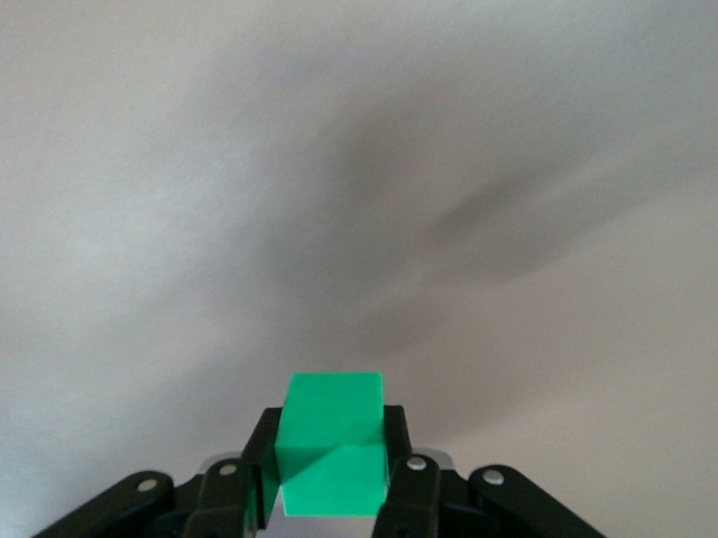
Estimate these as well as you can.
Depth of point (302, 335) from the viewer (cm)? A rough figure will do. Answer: Approx. 27cm.
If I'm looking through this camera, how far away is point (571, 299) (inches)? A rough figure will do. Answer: Approx. 9in.
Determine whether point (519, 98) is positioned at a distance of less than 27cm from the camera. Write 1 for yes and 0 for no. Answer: 1
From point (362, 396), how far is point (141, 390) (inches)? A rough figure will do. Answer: Approx. 9in.
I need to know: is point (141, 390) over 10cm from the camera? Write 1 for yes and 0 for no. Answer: 1
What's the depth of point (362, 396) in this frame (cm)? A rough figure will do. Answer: Approx. 16cm.
